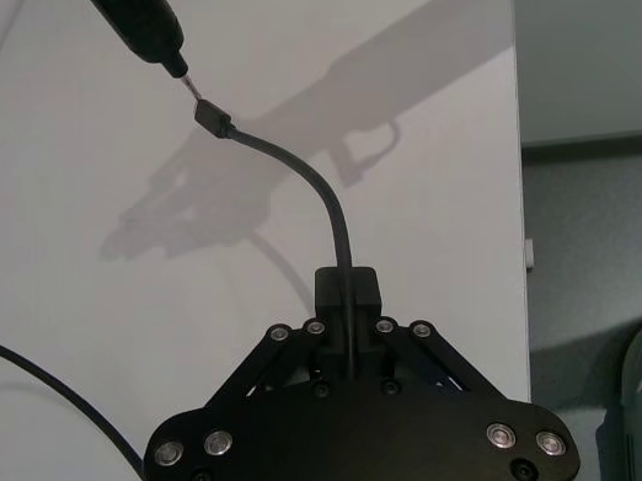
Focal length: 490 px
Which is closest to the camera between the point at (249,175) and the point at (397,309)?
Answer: the point at (397,309)
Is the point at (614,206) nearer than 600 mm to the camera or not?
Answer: no
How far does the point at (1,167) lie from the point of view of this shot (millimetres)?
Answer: 411 mm
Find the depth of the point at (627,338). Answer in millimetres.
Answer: 967 mm
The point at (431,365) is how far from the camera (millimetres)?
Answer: 143 mm
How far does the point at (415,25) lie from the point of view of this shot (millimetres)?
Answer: 333 mm
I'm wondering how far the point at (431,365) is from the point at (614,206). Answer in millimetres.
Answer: 1178 mm
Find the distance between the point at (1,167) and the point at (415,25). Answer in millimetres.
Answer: 357 mm
